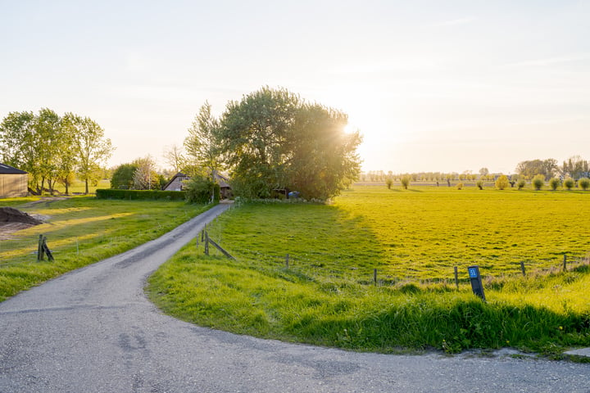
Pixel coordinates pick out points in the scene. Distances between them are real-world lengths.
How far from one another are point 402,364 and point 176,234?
86.6 feet

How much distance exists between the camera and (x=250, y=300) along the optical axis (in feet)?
37.6

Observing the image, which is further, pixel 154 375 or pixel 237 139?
pixel 237 139

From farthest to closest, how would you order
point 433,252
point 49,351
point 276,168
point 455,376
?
1. point 276,168
2. point 433,252
3. point 49,351
4. point 455,376

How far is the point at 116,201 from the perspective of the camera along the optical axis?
232ft

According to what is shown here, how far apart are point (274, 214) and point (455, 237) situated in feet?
69.6

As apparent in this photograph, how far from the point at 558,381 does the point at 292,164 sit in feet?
169

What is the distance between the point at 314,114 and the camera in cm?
5669

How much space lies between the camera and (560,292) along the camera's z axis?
11.3 m

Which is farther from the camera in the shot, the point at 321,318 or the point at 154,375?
the point at 321,318

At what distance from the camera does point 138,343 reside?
8.60 meters

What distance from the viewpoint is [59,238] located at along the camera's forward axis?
29641 mm

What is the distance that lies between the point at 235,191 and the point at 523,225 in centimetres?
3888

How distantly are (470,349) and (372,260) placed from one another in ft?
48.4

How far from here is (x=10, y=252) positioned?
76.2 ft

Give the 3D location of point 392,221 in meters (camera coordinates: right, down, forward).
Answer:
(10.53, 2.69, 40.88)

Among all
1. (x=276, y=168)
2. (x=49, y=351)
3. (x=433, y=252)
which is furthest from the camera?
(x=276, y=168)

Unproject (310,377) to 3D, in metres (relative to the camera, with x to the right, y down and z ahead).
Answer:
(0.27, 3.21, 6.76)

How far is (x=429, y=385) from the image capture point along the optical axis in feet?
20.8

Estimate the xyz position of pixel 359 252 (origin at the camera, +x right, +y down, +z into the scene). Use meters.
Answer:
(4.17, 3.64, 24.67)

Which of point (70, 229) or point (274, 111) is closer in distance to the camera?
point (70, 229)

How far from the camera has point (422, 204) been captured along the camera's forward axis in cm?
6388

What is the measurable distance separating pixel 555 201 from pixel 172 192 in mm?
67999
